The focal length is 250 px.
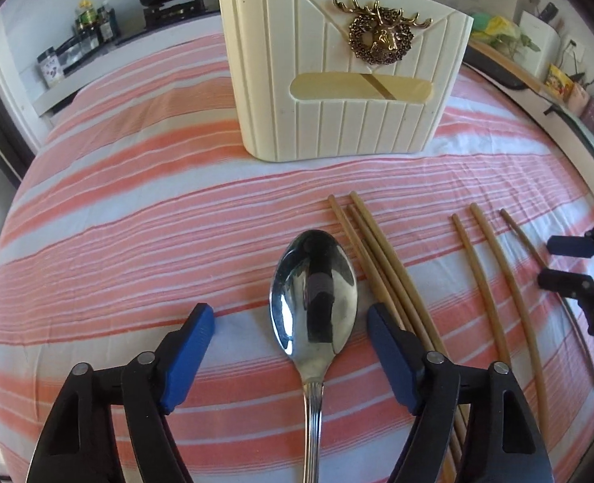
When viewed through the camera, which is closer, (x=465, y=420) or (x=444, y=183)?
(x=465, y=420)

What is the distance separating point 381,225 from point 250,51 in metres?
0.12

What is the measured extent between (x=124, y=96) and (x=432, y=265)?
0.42m

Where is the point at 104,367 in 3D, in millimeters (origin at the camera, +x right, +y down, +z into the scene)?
(-108, 71, 95)

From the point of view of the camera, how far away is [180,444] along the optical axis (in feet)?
0.26

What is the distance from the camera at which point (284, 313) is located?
0.339 ft

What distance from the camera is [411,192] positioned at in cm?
15.8

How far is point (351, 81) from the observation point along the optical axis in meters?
0.12

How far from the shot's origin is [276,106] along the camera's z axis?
13.1cm

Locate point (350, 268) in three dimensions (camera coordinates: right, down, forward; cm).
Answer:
(2.4, 1.2, 11.0)

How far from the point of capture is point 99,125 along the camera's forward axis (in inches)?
8.42

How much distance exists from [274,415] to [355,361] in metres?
0.05

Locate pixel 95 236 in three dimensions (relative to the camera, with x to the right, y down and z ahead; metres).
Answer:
(-0.145, -0.004, 0.136)

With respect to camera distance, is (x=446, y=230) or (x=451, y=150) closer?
(x=446, y=230)

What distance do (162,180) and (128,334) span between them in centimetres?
11.0

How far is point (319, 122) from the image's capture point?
145 millimetres

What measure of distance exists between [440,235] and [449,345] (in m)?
0.07

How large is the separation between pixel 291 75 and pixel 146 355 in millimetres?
147

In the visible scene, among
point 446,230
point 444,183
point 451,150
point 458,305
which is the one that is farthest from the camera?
point 451,150

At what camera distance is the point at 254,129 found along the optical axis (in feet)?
0.49

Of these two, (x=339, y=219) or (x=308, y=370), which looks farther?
(x=339, y=219)

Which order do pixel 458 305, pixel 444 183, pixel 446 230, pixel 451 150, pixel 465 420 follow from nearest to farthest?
pixel 465 420 < pixel 458 305 < pixel 446 230 < pixel 444 183 < pixel 451 150

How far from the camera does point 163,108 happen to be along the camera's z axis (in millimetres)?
215
